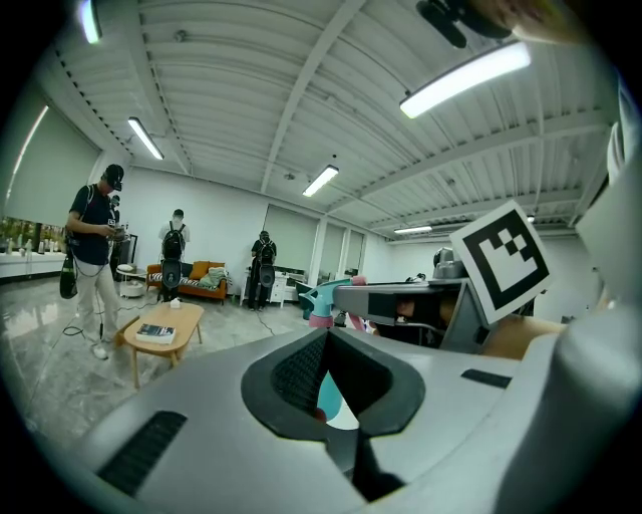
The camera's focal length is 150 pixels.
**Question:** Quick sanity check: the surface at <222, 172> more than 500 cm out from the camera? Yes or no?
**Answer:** No.

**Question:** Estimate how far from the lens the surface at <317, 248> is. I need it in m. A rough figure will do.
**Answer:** 4.30 m.

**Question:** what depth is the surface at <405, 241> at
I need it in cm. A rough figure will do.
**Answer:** 489 cm.

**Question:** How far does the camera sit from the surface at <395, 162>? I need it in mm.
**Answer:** 1952 mm.

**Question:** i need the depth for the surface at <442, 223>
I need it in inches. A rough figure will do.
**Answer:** 140 in.

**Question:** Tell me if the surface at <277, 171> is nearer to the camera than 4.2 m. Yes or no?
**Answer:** Yes.

